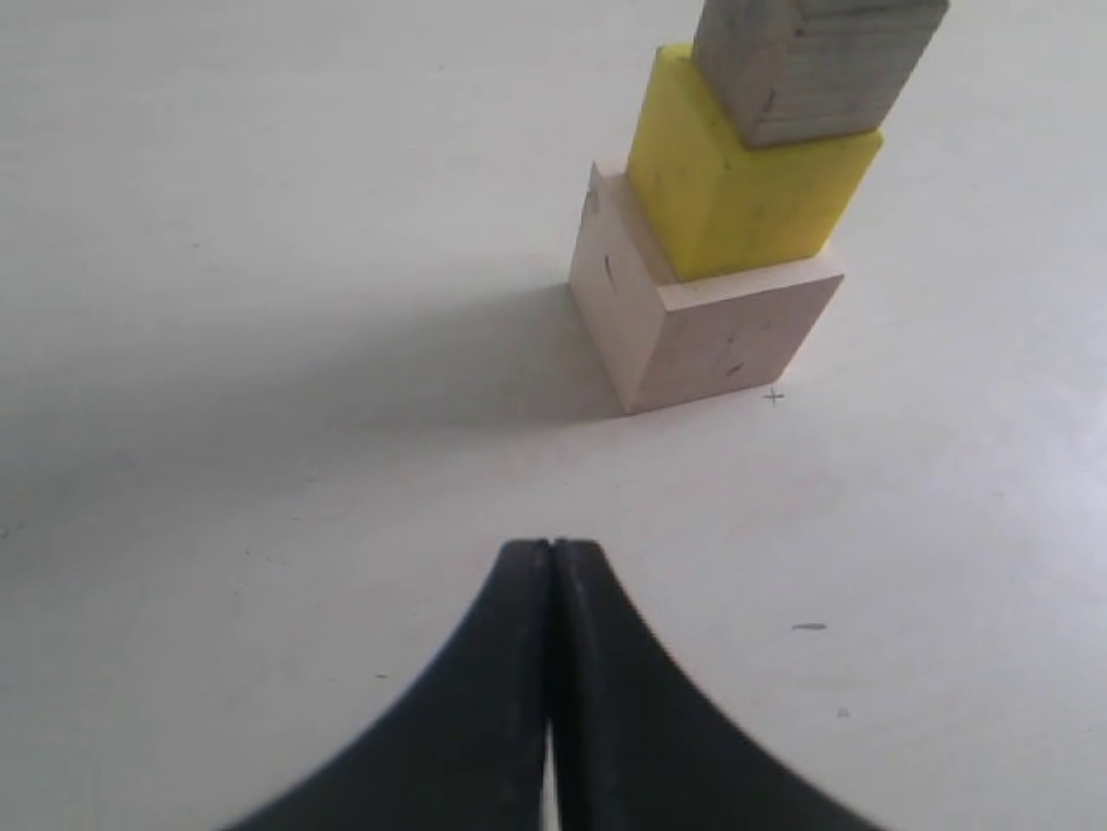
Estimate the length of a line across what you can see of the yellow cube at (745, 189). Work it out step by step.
Real size ≈ 8.1 cm
Edges: (635, 139), (832, 229)
Apparent size = √((832 - 635)² + (229 - 139)²) = 217 px
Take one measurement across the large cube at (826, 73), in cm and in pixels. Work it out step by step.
Real size ≈ 6.3 cm
Edges: (704, 73), (910, 73)
Apparent size = 910 - 704 = 206 px
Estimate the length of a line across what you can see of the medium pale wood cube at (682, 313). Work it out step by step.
Real size ≈ 10.7 cm
Edges: (571, 269), (791, 357)
Apparent size = √((791 - 571)² + (357 - 269)²) = 237 px
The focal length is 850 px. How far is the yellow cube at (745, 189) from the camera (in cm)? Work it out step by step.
Distance = focal length · real size / apparent size = 850 · 8.1 / 217 = 31.7 cm
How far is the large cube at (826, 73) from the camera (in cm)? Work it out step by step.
Distance = focal length · real size / apparent size = 850 · 6.3 / 206 = 26.0 cm
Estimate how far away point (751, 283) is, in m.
0.324
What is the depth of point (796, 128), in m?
0.272
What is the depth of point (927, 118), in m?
0.527
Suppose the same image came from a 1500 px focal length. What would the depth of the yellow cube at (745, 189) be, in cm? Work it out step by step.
Distance = focal length · real size / apparent size = 1500 · 8.1 / 217 = 56.0 cm
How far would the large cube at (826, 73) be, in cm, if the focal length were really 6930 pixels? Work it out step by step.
Distance = focal length · real size / apparent size = 6930 · 6.3 / 206 = 211.9 cm
